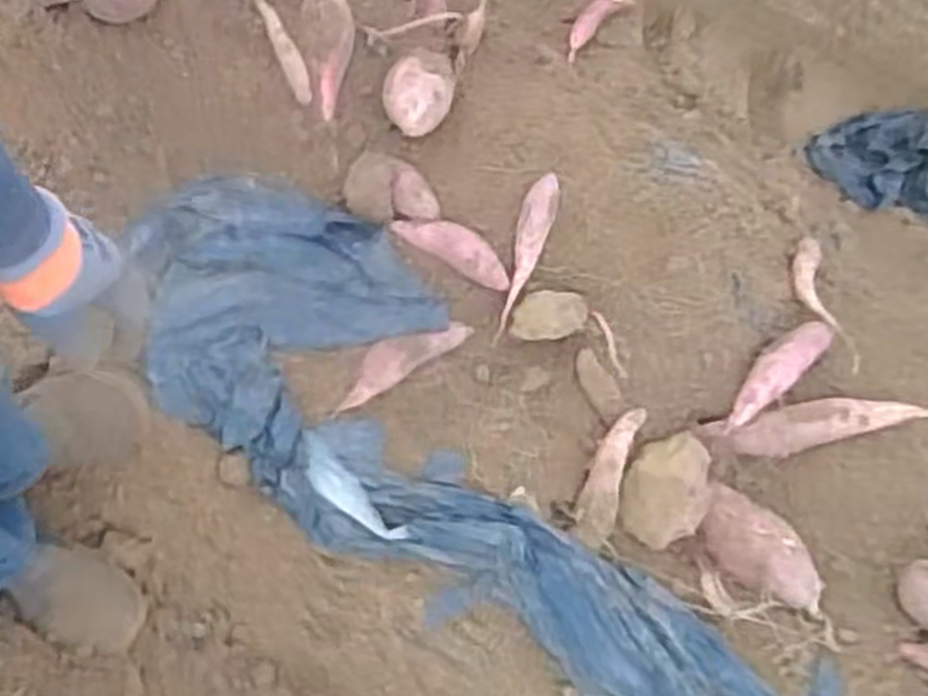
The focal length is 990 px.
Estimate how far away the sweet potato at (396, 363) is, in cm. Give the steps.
Edge pixels: (336, 409), (466, 326)
Real span: about 18.2 cm
Apparent span = sqrt((466 - 336)^2 + (409 - 326)^2) = 154 px
Distance = focal length * real span / apparent span = 990 * 18.2 / 154 = 117.0 cm
